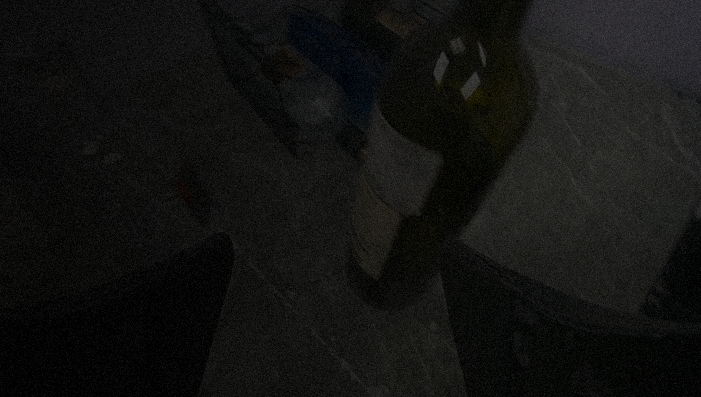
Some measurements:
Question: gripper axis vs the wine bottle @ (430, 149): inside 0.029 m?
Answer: No

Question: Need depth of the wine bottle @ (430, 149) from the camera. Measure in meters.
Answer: 0.157 m

